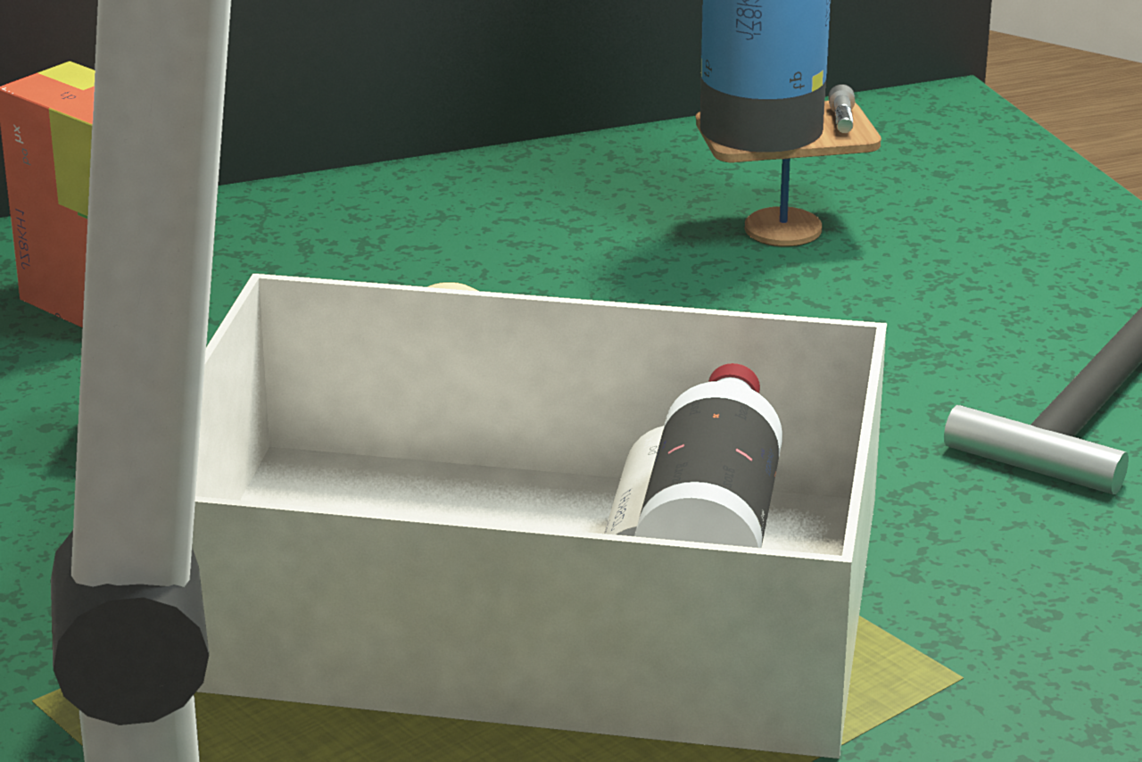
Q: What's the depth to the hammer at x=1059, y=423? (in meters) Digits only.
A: 1.61
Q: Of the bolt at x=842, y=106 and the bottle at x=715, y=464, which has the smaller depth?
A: bottle
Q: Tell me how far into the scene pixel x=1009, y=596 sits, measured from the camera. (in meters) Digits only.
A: 1.48
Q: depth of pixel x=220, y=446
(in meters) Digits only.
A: 1.52
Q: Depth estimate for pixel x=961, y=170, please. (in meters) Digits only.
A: 2.00
